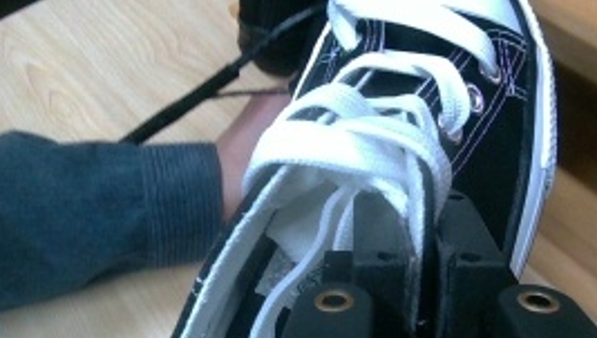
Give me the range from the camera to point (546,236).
32.5 cm
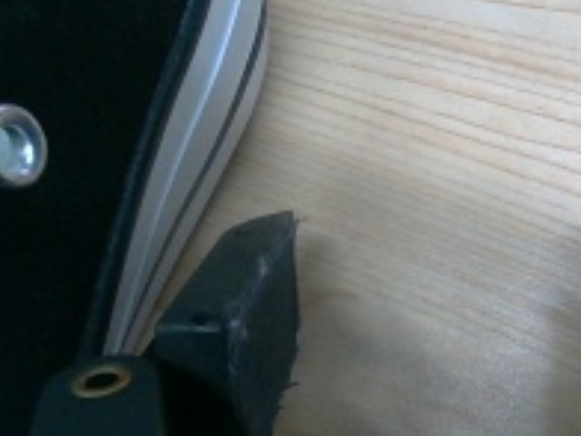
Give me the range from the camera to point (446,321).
10.7 cm
